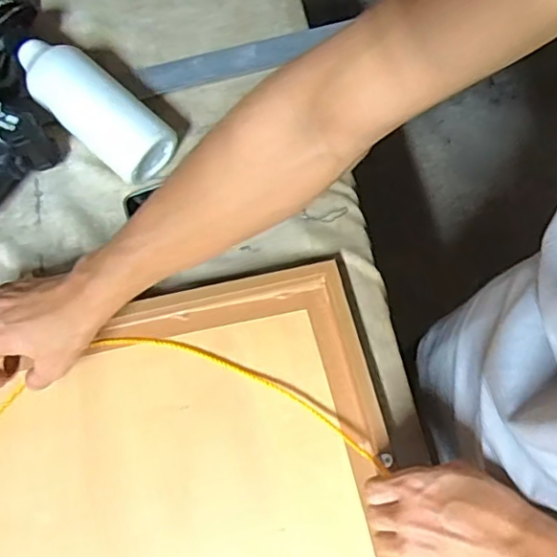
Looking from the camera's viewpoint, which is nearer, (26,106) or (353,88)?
(353,88)

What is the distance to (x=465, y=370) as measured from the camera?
0.486 m

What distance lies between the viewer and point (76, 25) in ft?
2.214

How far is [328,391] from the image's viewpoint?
525 mm

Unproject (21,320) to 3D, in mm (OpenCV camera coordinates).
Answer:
(-194, 31, 454)

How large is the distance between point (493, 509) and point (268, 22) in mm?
559

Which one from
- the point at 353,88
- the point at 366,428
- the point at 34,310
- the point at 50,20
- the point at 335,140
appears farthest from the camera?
the point at 50,20

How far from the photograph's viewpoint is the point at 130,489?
0.514 meters

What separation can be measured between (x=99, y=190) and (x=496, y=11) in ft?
1.511

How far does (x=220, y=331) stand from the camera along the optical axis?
0.542 m

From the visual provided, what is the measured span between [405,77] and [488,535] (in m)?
0.284

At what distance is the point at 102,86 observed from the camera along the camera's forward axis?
57.4 centimetres

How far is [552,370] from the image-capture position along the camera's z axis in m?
0.369

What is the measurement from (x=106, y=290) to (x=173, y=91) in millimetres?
305

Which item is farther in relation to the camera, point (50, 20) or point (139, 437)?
point (50, 20)

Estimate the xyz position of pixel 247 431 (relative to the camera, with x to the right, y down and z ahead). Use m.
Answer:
(-0.027, 0.130, 0.522)

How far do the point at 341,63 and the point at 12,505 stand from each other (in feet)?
1.390

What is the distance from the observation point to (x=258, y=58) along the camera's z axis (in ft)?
2.150

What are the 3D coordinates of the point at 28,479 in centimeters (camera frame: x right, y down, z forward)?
(-20.1, 16.1, 49.3)

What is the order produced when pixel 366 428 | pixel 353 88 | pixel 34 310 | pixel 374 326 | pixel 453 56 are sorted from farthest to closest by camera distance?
pixel 374 326 > pixel 366 428 > pixel 34 310 > pixel 353 88 > pixel 453 56

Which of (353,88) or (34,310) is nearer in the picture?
(353,88)

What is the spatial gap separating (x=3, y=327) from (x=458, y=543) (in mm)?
353

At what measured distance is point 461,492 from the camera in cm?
40.2
